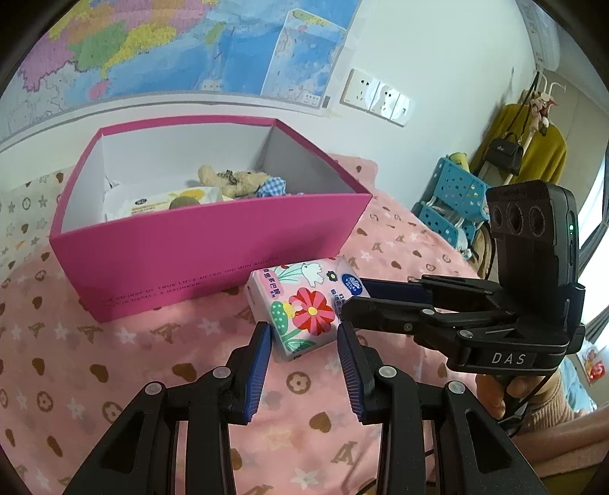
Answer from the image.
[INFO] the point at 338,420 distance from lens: 6.4 in.
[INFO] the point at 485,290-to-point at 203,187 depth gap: 4.8 in.
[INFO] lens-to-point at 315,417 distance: 6.3 in.
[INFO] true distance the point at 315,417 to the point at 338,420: 0.8 in.
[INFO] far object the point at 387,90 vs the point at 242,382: The point at 387,90.
